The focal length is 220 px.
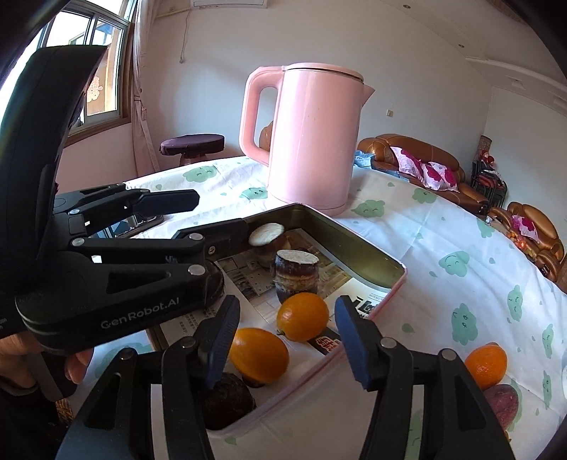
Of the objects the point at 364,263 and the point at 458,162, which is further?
the point at 458,162

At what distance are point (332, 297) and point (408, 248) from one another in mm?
163

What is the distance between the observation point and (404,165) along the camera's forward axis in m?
1.969

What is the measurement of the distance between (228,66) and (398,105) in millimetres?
2127

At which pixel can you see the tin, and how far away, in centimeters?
[358,255], 21.5 centimeters

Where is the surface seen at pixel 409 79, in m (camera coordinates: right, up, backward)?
(1.640, 2.187, -1.919)

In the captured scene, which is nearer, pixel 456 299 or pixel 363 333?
pixel 363 333

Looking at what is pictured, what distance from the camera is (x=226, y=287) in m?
0.192

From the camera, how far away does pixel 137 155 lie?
5.301 ft

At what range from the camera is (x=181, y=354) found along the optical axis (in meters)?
0.064

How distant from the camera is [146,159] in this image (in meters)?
1.712

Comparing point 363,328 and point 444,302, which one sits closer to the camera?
point 363,328

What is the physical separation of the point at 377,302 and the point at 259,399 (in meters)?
0.134

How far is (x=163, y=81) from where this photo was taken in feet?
4.956

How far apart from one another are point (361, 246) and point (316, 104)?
7.48 inches

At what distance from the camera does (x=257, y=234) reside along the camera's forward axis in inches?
8.21

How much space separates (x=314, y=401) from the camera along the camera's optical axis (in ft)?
0.391

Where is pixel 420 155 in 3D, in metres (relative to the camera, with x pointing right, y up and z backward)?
(1.728, 1.141, -2.256)
